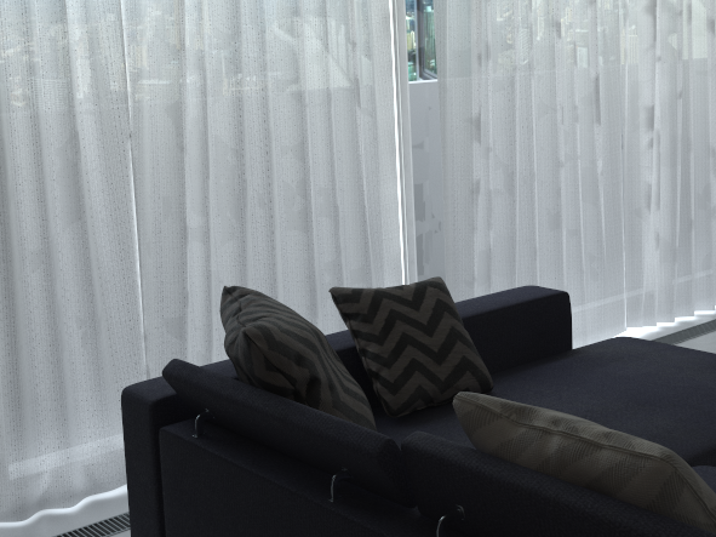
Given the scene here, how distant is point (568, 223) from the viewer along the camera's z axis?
465cm

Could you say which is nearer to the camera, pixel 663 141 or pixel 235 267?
pixel 235 267

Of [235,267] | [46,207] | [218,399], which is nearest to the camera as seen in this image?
[218,399]

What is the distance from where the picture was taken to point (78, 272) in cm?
321

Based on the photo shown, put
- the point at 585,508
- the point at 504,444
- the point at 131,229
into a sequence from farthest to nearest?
the point at 131,229, the point at 504,444, the point at 585,508

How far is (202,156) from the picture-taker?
11.3 feet

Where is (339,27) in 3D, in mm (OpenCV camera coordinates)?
(-64, -858, 3758)

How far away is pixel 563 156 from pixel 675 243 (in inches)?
36.6

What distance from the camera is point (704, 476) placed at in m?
2.63

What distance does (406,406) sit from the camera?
299cm

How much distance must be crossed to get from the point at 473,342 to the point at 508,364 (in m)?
0.19

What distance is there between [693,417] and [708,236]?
250cm

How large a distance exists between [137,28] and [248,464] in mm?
1505

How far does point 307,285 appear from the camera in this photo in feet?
12.4

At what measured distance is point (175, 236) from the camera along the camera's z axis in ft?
11.2

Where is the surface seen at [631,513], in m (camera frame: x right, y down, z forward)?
(0.42, 0.37, 1.71)

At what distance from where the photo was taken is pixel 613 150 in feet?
15.6

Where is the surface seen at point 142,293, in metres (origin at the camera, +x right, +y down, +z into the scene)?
(-0.68, 0.08, 3.38)

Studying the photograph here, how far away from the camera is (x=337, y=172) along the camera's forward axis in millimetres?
3873

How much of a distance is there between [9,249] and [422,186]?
1843mm

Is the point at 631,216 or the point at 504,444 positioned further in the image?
the point at 631,216

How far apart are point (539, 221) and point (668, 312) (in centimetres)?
99

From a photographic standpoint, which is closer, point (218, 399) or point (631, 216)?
point (218, 399)
